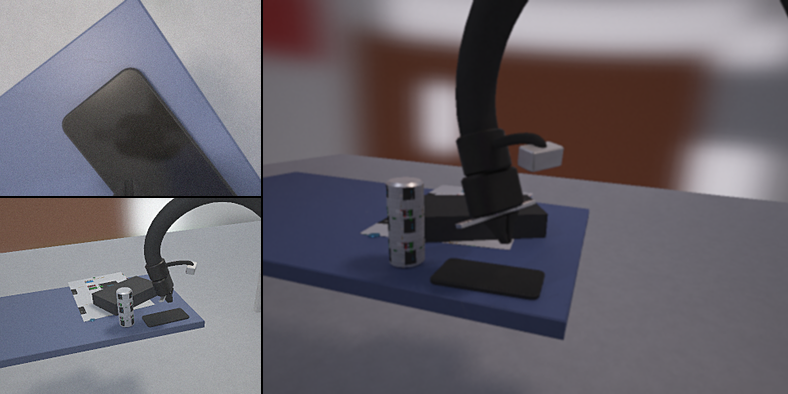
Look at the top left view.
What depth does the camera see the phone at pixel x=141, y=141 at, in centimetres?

18.1

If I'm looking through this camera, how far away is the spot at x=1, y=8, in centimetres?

95.0

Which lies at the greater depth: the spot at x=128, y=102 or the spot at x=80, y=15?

spot at x=80, y=15

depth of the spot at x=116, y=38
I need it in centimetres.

18.0

